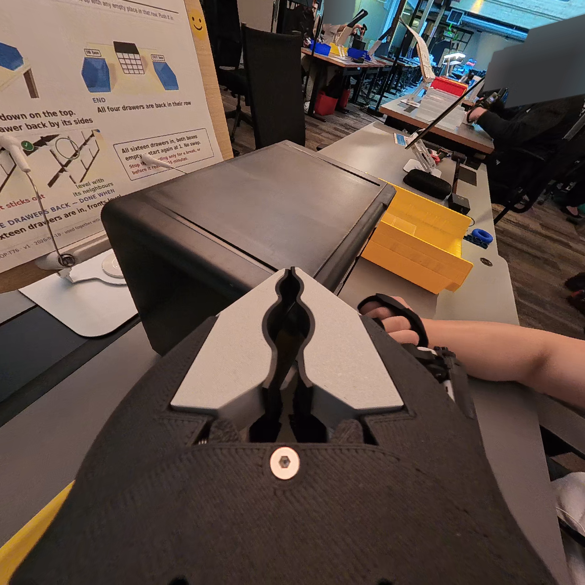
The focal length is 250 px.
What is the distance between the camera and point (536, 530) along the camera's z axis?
28.3 cm

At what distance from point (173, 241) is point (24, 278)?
0.164m

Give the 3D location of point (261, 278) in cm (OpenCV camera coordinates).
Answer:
(-1.9, -0.8, 14.8)

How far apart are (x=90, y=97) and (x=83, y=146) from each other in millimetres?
42

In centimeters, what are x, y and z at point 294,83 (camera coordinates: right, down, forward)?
(0.8, -86.8, 101.7)

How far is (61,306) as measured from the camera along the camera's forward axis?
0.328 metres

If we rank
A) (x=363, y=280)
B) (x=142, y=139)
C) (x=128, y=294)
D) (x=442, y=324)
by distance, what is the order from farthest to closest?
(x=363, y=280)
(x=442, y=324)
(x=128, y=294)
(x=142, y=139)

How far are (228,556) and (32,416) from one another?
1.117 feet

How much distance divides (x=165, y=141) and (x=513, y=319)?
0.712 metres

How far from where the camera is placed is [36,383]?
0.880 ft

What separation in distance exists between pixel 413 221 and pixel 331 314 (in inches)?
25.67

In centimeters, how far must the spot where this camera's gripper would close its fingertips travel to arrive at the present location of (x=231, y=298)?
4.0

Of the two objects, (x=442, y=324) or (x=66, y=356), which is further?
(x=442, y=324)

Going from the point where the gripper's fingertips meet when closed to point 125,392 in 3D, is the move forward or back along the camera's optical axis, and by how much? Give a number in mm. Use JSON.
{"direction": "forward", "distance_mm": 129}

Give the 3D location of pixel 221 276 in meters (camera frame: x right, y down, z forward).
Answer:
(-0.042, -0.010, 0.146)

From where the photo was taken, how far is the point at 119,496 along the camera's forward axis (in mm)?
46

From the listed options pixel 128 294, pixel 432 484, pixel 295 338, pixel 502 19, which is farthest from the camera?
pixel 502 19

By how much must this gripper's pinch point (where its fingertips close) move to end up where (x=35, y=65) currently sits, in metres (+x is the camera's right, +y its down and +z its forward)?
(-0.193, -0.156, 0.032)

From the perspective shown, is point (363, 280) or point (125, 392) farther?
point (363, 280)

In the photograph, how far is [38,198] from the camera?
0.660 ft

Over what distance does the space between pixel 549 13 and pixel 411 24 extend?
7.227 ft

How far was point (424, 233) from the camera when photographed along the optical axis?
64.4 cm

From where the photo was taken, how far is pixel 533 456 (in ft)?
1.117

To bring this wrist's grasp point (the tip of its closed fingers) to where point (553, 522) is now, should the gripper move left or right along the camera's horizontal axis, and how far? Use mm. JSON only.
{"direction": "right", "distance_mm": 312}

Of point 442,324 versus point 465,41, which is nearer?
point 442,324

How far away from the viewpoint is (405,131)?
5.447ft

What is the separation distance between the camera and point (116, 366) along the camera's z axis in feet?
0.976
